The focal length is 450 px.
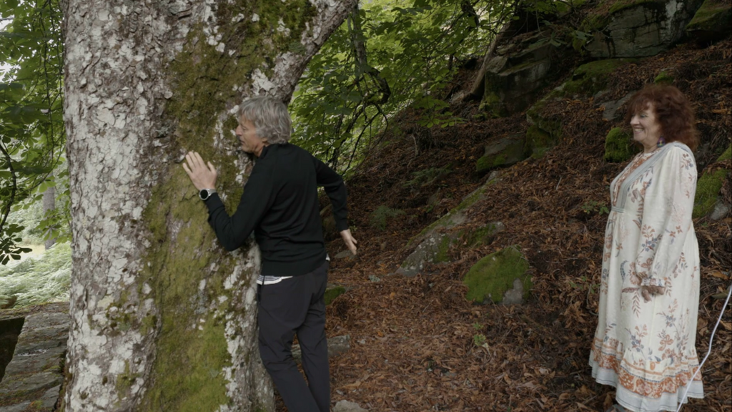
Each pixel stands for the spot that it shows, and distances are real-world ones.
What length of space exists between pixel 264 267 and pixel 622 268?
7.38 ft

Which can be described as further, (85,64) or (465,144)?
(465,144)

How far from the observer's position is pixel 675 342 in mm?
2686

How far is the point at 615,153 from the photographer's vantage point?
533 cm

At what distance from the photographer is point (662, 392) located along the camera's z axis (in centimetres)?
267

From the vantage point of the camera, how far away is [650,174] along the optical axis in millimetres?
2727

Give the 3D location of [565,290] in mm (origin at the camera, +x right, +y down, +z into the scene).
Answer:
(1746, 737, 3990)

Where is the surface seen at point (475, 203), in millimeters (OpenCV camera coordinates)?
(1467, -33, 6082)

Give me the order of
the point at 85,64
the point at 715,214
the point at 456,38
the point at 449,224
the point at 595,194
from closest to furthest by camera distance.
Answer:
the point at 85,64 → the point at 715,214 → the point at 595,194 → the point at 449,224 → the point at 456,38

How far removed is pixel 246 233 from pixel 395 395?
1783mm

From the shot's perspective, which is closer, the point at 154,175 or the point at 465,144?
the point at 154,175

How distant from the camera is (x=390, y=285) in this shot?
5223 mm

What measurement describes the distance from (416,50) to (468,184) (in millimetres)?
2240

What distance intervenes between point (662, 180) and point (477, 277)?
7.27ft

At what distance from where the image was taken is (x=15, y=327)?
20.8ft

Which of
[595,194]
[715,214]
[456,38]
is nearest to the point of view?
[715,214]

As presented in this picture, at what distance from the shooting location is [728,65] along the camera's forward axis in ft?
16.5

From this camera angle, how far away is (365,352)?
398cm

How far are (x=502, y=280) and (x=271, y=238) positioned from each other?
2.61 metres

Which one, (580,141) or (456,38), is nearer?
(580,141)

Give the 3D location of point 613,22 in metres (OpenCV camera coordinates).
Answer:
(3.83, -2.84, 7.04)

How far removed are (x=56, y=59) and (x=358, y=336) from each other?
5.20 metres

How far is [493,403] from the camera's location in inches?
127
